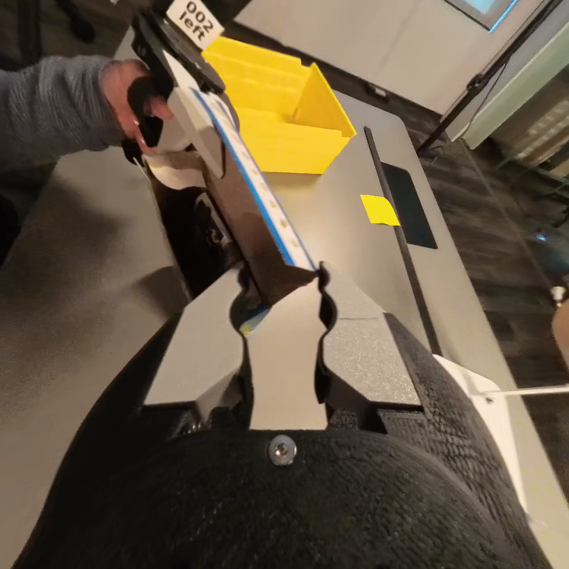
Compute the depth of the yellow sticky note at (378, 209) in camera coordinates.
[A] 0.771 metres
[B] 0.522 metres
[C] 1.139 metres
B
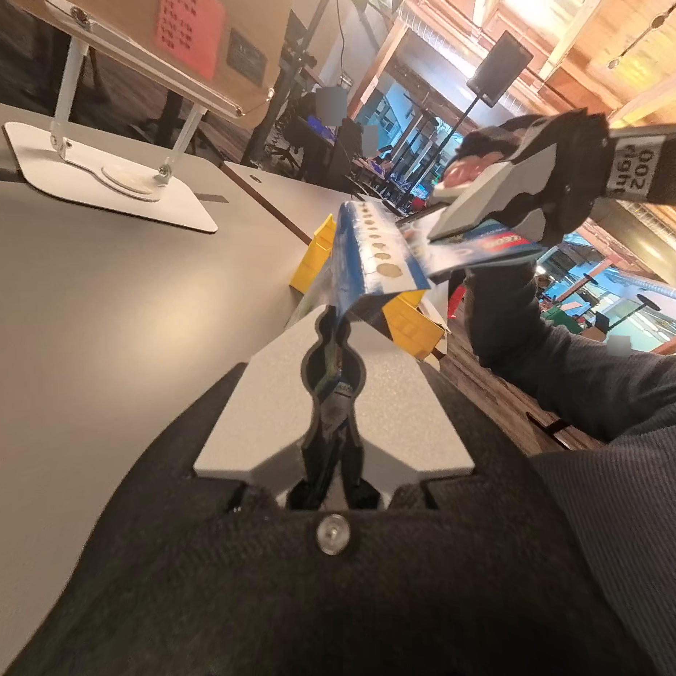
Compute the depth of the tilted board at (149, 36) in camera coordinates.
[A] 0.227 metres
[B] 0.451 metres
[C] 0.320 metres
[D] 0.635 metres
C
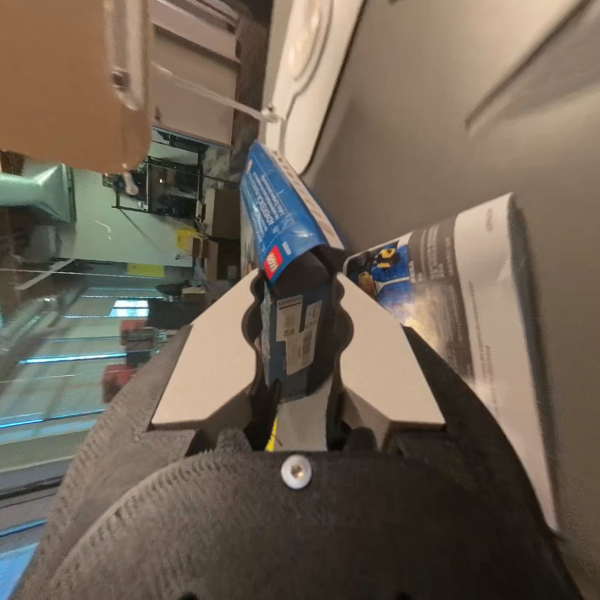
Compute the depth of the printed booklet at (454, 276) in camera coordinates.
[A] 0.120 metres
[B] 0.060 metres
A
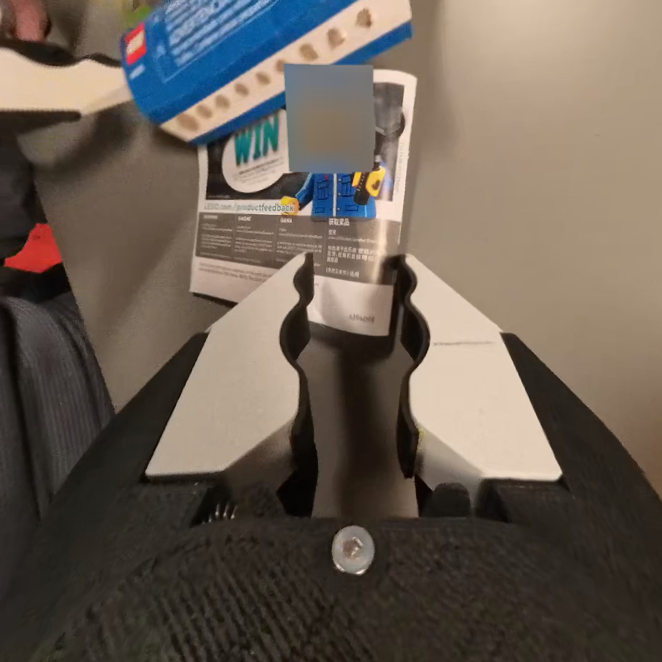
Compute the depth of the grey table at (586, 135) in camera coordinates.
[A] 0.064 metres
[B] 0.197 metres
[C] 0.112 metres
C
